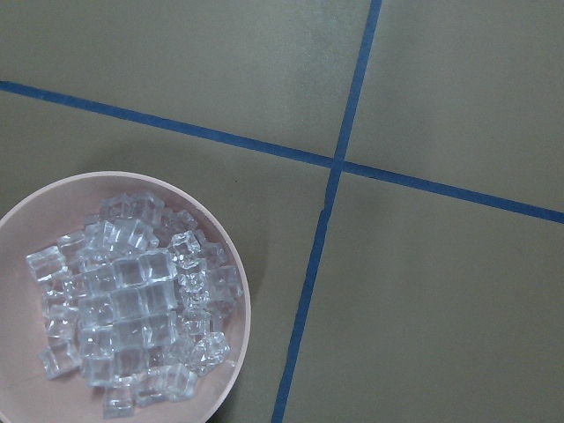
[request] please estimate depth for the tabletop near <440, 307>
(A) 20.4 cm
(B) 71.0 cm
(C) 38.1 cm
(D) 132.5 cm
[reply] C
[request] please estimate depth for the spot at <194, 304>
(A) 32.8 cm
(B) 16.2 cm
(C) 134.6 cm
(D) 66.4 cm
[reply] A
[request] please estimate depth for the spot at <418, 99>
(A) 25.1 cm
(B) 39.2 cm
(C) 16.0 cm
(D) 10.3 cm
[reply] B
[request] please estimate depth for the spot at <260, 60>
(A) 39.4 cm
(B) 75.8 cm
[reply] A
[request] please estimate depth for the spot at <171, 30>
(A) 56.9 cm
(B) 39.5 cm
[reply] B
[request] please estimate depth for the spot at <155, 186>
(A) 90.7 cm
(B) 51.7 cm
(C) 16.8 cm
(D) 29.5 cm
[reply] D
